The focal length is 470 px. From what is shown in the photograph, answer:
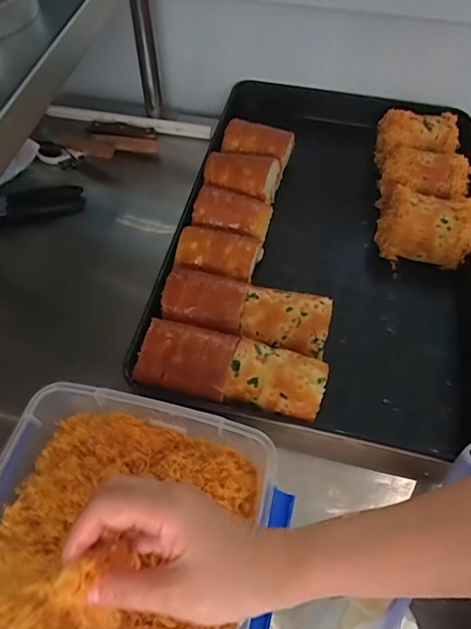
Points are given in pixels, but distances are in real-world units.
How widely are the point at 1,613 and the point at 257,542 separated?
0.15m

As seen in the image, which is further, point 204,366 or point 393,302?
point 393,302

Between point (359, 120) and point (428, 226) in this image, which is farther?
point (359, 120)

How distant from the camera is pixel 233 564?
0.26m

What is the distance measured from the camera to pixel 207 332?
1.723 feet

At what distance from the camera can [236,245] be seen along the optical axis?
587 millimetres

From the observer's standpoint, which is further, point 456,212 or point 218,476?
point 456,212

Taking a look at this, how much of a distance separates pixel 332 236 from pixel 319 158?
10.08 inches

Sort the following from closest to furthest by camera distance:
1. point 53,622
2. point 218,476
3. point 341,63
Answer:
1. point 53,622
2. point 218,476
3. point 341,63

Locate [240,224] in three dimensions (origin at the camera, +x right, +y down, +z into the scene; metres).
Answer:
(0.007, -0.123, 0.637)

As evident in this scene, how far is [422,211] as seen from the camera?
62.2 centimetres

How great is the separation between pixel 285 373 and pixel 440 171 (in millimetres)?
405

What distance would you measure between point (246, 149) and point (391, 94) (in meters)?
0.57

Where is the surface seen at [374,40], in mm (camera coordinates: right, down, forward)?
(261, -514, 874)

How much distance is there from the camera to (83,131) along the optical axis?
82.3 centimetres

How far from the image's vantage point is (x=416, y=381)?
1.870 ft

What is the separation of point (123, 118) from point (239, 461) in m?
0.67

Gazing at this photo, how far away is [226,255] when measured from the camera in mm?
582

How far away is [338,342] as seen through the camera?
60.9 centimetres

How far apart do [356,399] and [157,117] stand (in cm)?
61.9

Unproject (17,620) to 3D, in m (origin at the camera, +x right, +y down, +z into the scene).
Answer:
(-0.117, 0.164, 0.251)

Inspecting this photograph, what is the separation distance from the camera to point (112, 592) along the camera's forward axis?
0.26 metres

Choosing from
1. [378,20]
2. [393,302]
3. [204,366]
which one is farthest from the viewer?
[378,20]
